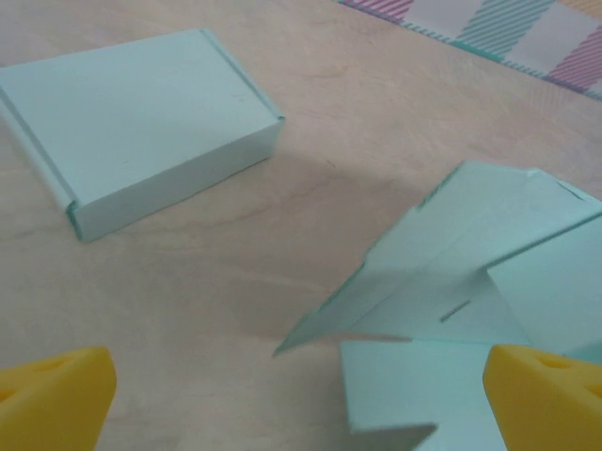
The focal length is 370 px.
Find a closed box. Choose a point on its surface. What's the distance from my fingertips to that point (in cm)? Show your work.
Where the fingertips would meet: at (298, 366), depth ≈ 9.3 cm
Closed box: at (141, 127), depth ≈ 22.3 cm
Ahead = object depth - fingertip depth = 22.3 - 9.3 = 13.0 cm
Right of the fingertips ≈ -9.4 cm
Down from the fingertips ≈ -9.6 cm
Distance = √(ahead² + right² + down²) = √(13.0² + (-9.4)² + (-9.6)²) = 18.7 cm
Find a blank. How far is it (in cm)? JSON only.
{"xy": [470, 272], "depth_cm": 14.5}
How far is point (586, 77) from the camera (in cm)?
57.9
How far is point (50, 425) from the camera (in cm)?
7.1
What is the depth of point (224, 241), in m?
0.252
